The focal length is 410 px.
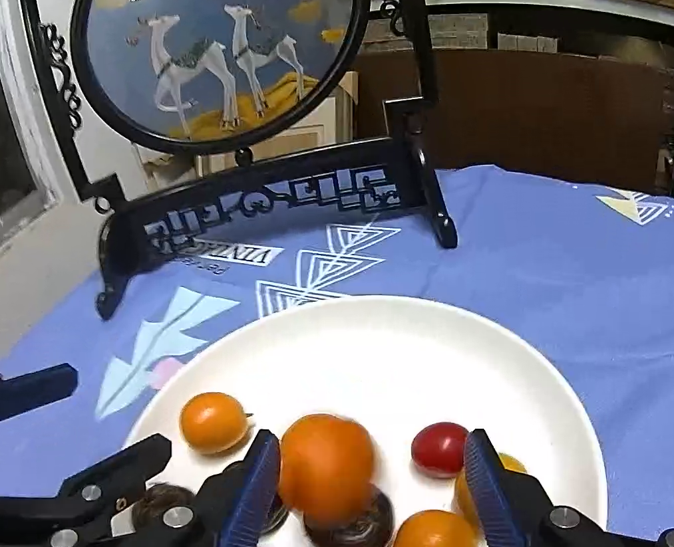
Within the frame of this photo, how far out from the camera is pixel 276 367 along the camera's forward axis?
0.876 feet

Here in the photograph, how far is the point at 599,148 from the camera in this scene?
0.834 meters

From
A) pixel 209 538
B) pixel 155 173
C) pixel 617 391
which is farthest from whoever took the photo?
pixel 155 173

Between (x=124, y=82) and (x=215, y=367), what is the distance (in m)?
0.315

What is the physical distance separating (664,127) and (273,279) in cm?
97.4

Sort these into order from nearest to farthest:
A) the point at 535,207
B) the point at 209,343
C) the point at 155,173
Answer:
the point at 209,343 < the point at 535,207 < the point at 155,173

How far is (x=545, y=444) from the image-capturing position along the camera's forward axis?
0.174 m

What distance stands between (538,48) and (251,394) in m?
1.047

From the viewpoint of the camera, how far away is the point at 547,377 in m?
0.192

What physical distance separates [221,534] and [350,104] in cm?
115.9

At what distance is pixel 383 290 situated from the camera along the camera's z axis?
34.2 centimetres

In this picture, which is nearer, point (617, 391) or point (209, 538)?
point (209, 538)

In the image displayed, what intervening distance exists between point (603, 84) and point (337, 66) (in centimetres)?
78.9

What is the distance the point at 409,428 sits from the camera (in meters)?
0.214

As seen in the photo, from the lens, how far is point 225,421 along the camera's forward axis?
21.1cm

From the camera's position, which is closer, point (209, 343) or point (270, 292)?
point (209, 343)

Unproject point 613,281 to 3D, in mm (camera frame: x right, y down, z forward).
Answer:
(231, -1, 288)

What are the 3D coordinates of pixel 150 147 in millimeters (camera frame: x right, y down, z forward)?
(-197, -138, 388)

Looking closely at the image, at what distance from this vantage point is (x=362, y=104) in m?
1.127

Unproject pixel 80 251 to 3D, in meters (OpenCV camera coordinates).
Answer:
(-0.857, -0.104, 1.180)

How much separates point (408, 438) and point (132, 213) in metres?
0.387

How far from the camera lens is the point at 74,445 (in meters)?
0.256

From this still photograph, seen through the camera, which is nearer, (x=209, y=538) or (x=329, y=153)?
(x=209, y=538)
